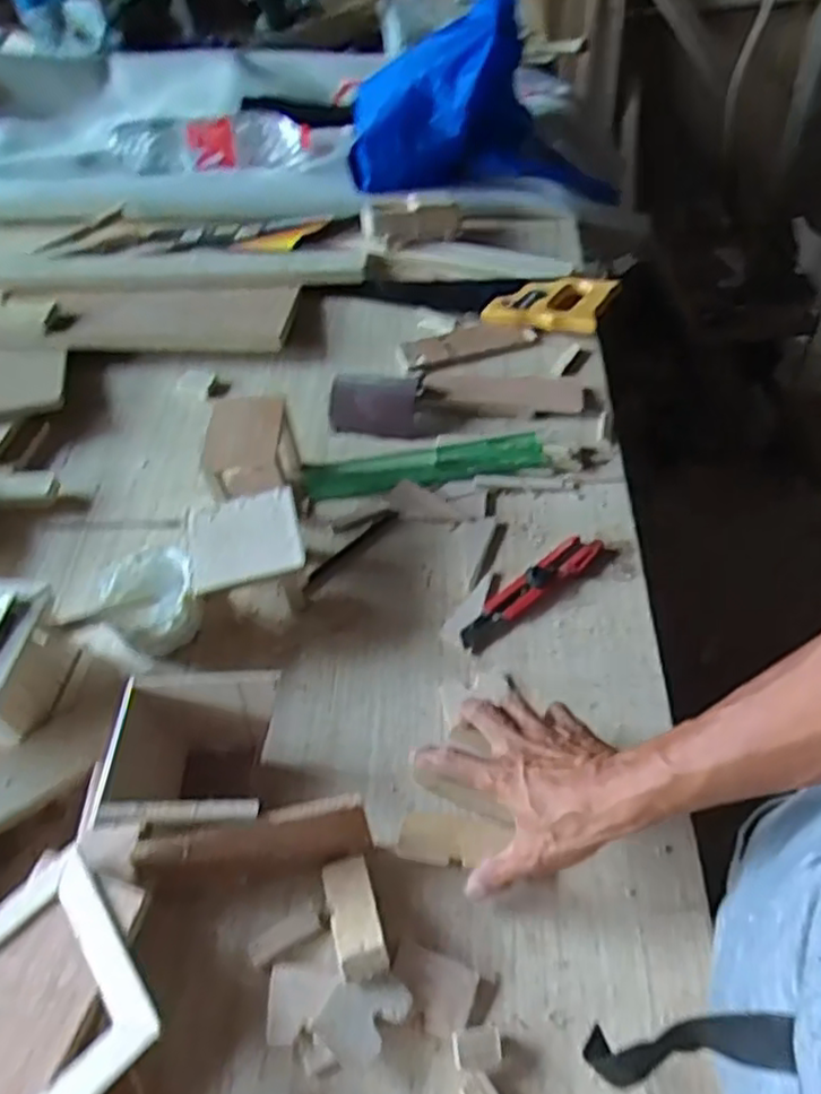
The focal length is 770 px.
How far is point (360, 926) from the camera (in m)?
0.521
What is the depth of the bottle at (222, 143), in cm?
126.4
